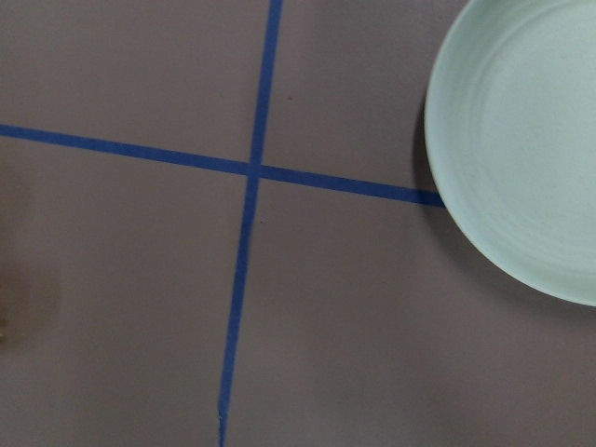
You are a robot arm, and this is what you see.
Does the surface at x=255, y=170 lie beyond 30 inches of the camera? No.
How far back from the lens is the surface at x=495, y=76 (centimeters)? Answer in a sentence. Measured from the camera, the surface at x=495, y=76 is 29.2 centimeters away.
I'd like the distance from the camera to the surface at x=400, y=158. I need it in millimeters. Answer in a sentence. Looking through the camera, the surface at x=400, y=158 is about 316 millimeters away.
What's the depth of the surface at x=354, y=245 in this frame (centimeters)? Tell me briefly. The surface at x=354, y=245 is at a depth of 32.8 centimeters.
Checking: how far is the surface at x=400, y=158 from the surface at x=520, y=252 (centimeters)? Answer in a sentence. The direct distance between the surface at x=400, y=158 and the surface at x=520, y=252 works out to 10.4 centimeters.
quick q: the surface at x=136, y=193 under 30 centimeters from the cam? No.
